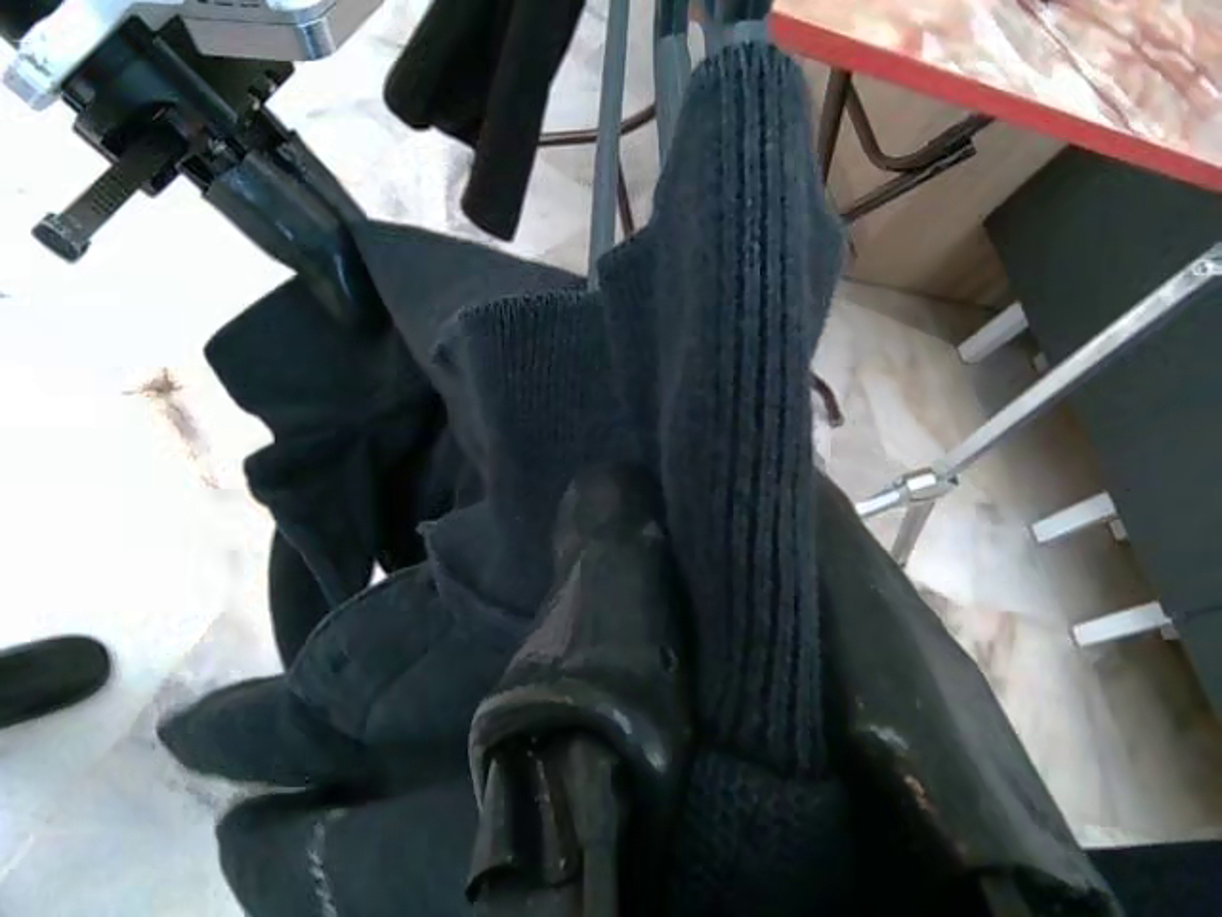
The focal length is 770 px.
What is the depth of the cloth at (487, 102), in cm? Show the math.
Actual span ≈ 14.6 cm
Opposite edges: (390, 73), (542, 119)
Span in pixels = √((542 − 390)² + (119 − 73)²) = 159 px
Distance from the camera = focal length × actual span / span in pixels = 770 × 14.6 / 159 = 70.7 cm
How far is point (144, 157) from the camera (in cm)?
22.3
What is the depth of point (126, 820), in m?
0.717
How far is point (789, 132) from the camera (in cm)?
6.2
